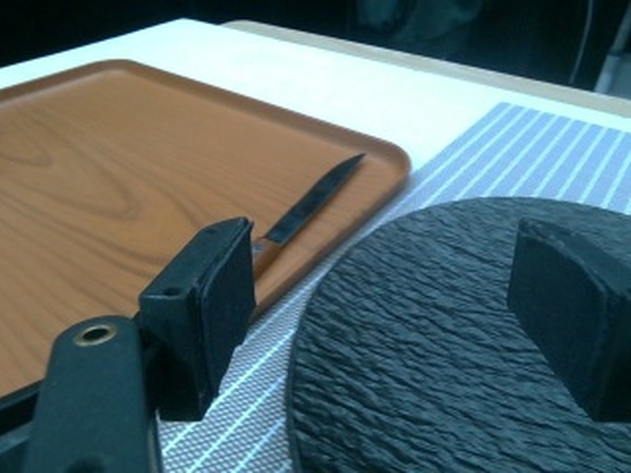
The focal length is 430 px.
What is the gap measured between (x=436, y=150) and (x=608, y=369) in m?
0.26

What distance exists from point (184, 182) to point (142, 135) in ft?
0.29

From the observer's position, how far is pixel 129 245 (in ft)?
0.81

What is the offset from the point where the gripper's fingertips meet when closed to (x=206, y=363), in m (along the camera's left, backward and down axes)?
(0.036, 0.036, 0.015)

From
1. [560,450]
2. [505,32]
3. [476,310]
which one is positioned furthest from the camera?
[505,32]

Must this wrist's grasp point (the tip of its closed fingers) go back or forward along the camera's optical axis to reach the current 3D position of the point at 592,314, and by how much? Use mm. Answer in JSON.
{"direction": "back", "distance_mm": 40}

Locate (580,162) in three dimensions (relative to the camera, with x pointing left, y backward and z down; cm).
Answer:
(-18.6, -28.5, -5.2)

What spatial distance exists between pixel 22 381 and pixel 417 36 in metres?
1.12

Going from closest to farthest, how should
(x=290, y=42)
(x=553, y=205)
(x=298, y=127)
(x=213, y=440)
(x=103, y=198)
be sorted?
1. (x=213, y=440)
2. (x=553, y=205)
3. (x=103, y=198)
4. (x=298, y=127)
5. (x=290, y=42)

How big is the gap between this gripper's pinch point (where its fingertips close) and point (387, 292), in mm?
80

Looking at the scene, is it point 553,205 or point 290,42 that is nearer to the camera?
point 553,205

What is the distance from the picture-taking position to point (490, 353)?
6.59 inches

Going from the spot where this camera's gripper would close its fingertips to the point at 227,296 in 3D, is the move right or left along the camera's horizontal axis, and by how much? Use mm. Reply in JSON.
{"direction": "left", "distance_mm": 34}

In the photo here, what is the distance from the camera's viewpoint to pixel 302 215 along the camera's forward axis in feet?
0.81

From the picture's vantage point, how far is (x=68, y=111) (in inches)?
15.66

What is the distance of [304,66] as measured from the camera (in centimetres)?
46.4

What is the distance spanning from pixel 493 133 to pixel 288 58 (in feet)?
0.87

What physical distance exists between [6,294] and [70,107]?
240 mm

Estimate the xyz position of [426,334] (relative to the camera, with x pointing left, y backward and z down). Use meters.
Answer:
(-0.046, -0.174, 0.040)

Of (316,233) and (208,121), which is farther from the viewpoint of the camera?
(208,121)

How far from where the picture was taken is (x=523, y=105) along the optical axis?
0.36 m

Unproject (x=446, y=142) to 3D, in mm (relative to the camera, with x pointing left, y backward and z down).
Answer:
(-100, -319, -71)

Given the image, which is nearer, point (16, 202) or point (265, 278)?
point (265, 278)

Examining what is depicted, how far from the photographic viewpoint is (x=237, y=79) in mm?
443

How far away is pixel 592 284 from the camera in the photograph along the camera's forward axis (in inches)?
2.81

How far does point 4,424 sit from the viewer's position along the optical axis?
6.6 cm

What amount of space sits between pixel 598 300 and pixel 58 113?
441 millimetres
